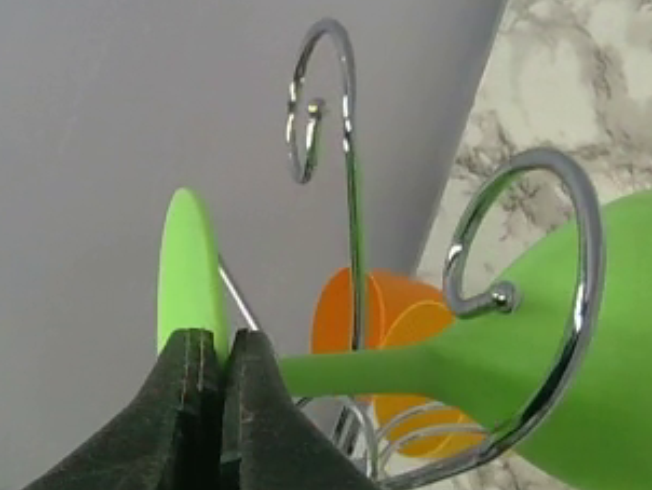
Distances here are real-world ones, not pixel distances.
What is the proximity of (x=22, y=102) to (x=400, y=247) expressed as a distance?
14.27 inches

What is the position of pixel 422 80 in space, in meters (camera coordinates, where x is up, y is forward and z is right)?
(0.145, 0.754, 0.084)

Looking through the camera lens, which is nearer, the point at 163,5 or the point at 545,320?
the point at 545,320

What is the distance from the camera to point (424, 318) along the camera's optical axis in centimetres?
47.2

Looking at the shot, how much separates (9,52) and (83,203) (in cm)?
12.8

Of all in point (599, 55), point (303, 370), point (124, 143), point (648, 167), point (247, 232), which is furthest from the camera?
point (247, 232)

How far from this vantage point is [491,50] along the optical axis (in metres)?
0.72

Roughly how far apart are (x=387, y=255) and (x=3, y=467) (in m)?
0.39

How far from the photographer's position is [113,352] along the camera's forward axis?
70.6 cm

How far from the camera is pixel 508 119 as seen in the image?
2.243 feet

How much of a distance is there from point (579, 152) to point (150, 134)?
12.70 inches

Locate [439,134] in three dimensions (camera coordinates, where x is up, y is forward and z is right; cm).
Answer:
(10.0, 77.8, 10.2)

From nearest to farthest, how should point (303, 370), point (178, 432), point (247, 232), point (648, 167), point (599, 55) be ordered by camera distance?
point (178, 432)
point (303, 370)
point (648, 167)
point (599, 55)
point (247, 232)

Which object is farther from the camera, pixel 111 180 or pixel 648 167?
pixel 111 180

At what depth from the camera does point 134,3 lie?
62.8 centimetres

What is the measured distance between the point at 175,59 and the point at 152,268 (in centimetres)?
17.3

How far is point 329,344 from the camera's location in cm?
55.0

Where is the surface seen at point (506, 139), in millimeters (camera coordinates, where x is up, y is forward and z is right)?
(84, 682, 142)

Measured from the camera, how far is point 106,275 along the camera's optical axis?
68.3 cm

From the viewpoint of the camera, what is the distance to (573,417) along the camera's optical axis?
177mm

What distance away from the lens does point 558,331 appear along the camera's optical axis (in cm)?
17.2

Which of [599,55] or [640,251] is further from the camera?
[599,55]

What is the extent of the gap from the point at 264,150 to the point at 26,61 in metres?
0.20
